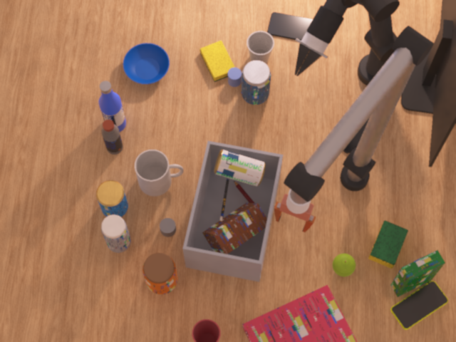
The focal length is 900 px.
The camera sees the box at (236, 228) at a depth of two hundred thirty centimetres.
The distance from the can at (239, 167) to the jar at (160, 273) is thirty-three centimetres.
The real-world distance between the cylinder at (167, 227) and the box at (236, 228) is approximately twenty-two centimetres.
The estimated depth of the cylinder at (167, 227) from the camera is two hundred forty-two centimetres.
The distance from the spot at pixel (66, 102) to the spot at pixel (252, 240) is sixty-seven centimetres.
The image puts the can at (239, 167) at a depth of two hundred thirty-one centimetres.
